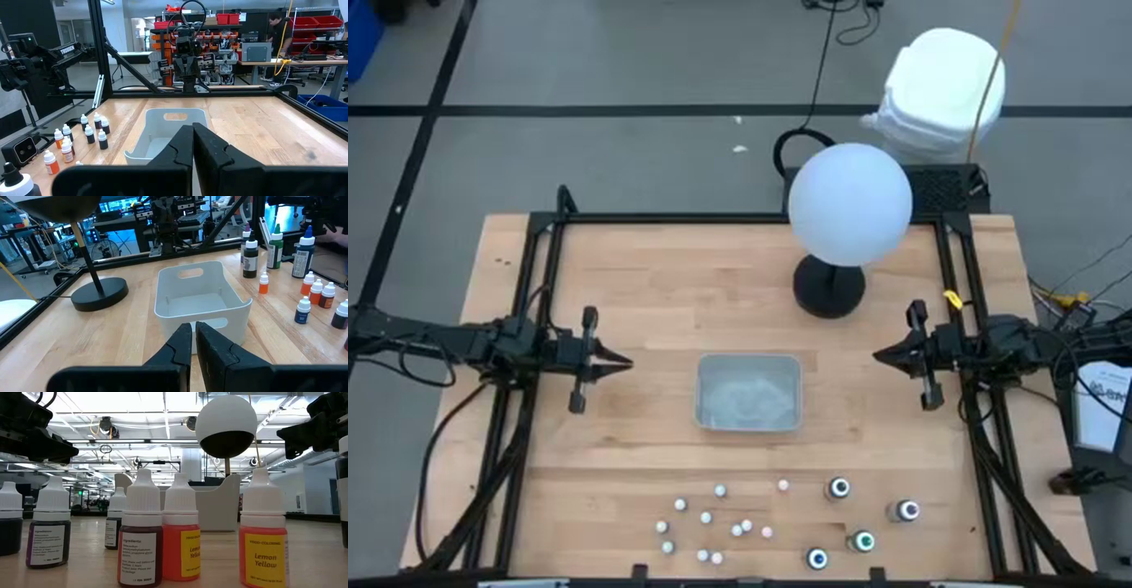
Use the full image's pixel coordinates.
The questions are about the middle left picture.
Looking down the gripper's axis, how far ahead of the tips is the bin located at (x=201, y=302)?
273 mm
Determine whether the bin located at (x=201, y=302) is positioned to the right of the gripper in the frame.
yep
